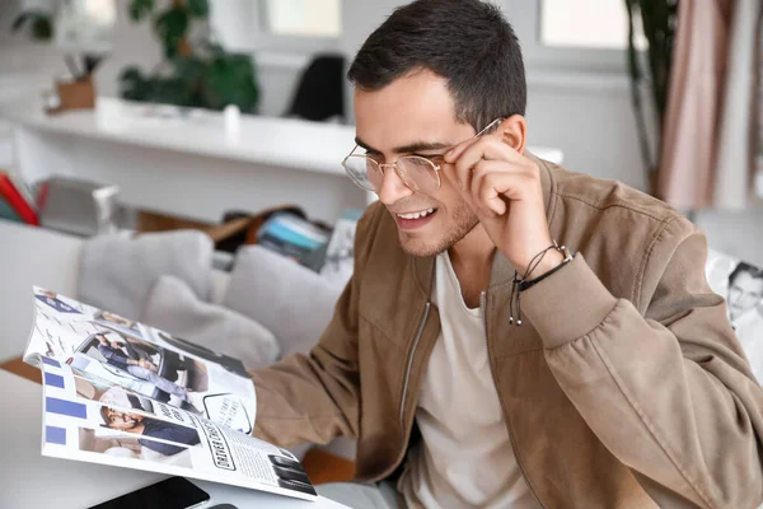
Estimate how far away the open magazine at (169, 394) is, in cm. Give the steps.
Opposite edges: (42, 448), (316, 496)
Physical span ≈ 32.6 cm
Span in the image = √((316 - 42)² + (496 - 448)²) = 278 px
Focal length ≈ 910 px
Depth = focal length × physical span / span in the image = 910 × 32.6 / 278 = 106.7 cm
